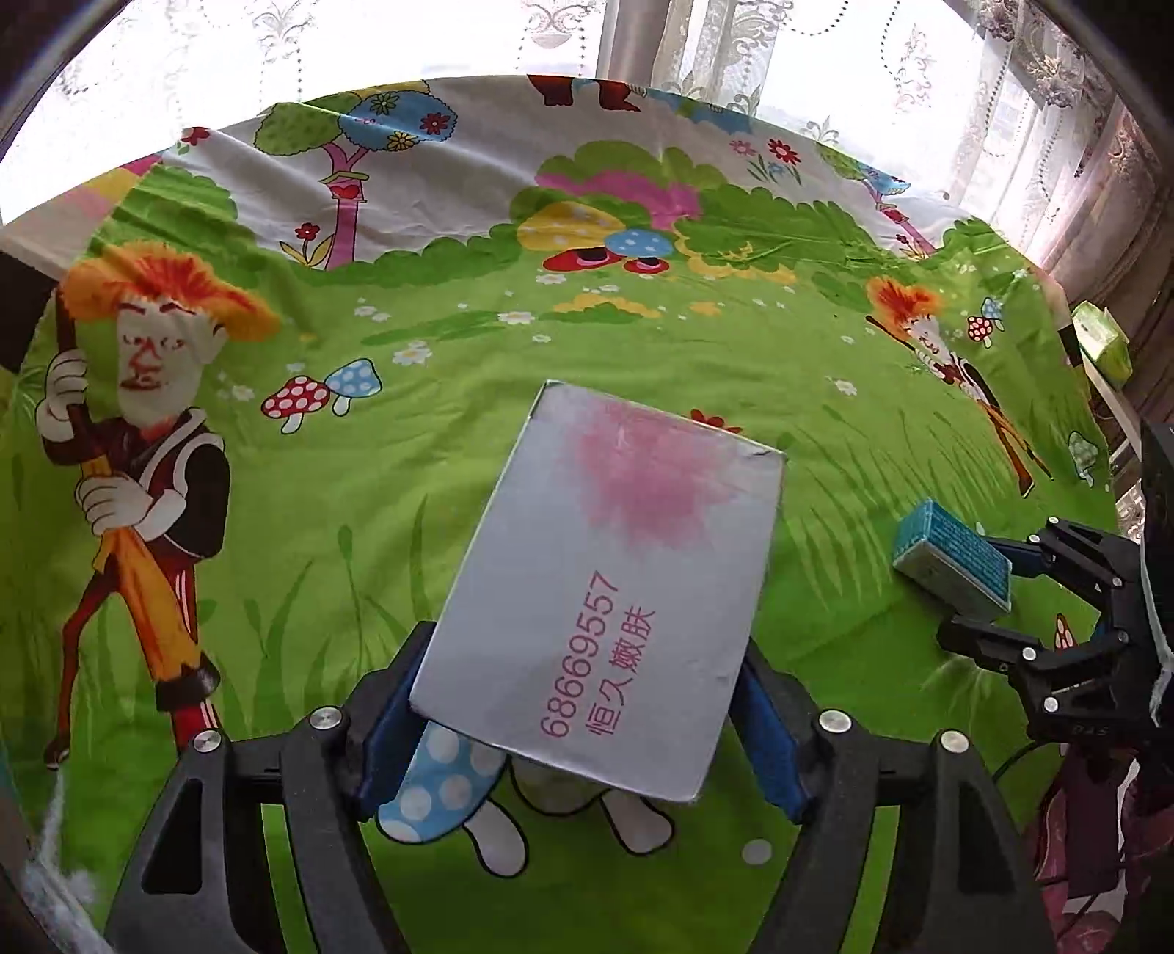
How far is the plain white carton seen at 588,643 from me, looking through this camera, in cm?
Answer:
Roughly 8.8 centimetres.
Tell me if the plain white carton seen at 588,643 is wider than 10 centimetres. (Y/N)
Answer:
N.
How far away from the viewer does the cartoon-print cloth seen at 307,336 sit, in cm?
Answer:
20.9 centimetres from the camera.
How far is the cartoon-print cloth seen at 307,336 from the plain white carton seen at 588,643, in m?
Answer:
I'd say 0.232 metres.
